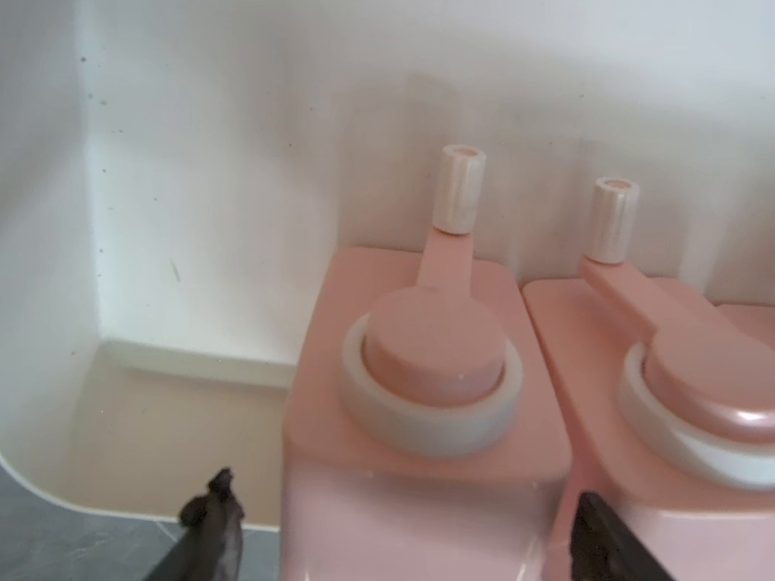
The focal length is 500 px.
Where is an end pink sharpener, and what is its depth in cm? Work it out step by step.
Pixel: (423, 426)
Edge pixels: (286, 411), (561, 419)
Apparent span = √((561 - 286)² + (419 - 411)²) = 275 px
Actual span ≈ 5.1 cm
Depth = focal length · actual span / apparent span = 500 · 5.1 / 275 = 9.3 cm
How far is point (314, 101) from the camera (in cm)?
13.7
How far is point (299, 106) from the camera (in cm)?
13.8
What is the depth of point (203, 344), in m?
0.166
